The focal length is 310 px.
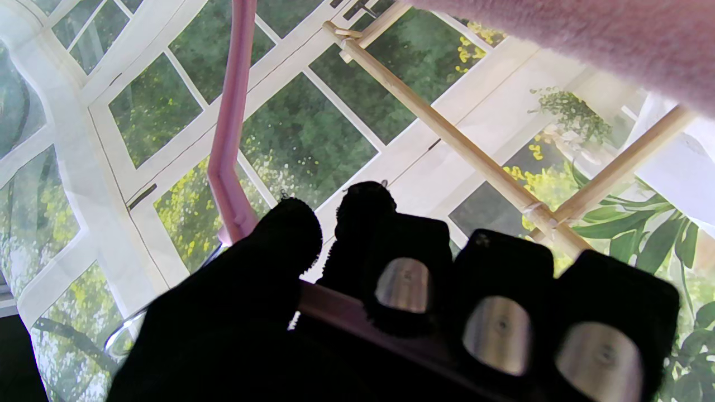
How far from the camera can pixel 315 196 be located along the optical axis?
48.1 centimetres

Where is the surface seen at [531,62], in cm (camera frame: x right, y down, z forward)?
(23.8, -20.0, 43.6)

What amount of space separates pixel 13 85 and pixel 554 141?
3.613 feet

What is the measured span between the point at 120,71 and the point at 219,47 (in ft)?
0.80

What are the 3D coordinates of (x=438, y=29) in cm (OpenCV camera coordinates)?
(11.4, -27.2, 47.9)

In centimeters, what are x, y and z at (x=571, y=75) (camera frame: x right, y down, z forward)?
(28.4, -17.6, 41.9)

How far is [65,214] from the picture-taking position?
0.57 metres

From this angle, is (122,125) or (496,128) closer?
(496,128)

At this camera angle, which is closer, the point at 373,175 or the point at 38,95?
the point at 373,175

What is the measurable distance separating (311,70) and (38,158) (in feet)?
2.01

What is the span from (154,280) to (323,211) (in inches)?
12.34

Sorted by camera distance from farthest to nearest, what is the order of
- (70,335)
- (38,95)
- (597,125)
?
(38,95)
(70,335)
(597,125)

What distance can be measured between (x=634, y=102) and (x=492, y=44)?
203 mm

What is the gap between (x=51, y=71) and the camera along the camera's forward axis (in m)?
0.66

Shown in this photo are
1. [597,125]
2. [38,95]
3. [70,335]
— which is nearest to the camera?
[597,125]

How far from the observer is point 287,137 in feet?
1.67

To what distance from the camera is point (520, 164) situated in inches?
16.67

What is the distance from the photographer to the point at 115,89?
2.051ft

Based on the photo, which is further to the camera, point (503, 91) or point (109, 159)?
point (109, 159)

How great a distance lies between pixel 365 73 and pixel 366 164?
6.01 inches

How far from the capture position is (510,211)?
440 millimetres

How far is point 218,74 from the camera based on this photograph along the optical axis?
1.864 feet

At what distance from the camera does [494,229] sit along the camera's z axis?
440 millimetres
